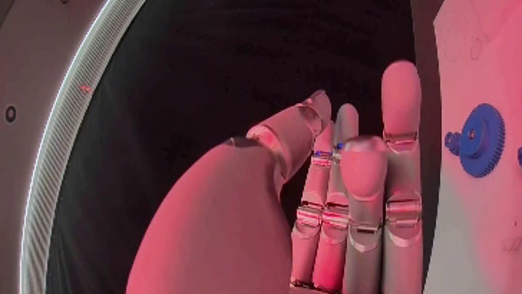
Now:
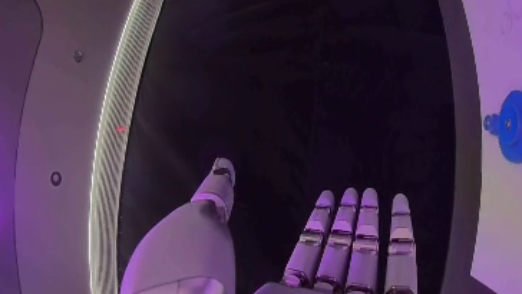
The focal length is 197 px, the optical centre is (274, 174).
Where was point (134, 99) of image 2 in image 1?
[106, 63]
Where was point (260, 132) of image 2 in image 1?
[220, 129]
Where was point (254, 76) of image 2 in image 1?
[227, 74]
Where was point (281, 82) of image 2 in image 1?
[252, 87]
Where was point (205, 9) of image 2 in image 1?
out of view
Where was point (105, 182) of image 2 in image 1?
[58, 136]
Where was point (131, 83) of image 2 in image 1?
[107, 47]
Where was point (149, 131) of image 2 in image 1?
[113, 100]
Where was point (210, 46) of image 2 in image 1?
[192, 34]
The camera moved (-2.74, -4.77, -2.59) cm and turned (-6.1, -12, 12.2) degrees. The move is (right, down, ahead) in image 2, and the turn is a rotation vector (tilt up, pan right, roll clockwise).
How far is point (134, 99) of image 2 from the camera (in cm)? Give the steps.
Same point in image 1: (106, 63)
Lens distortion: too large to triangulate
Depth ≈ 111.2 cm
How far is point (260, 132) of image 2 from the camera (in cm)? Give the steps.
Same point in image 1: (220, 129)
Lens distortion: too large to triangulate
Depth ≈ 71.3 cm
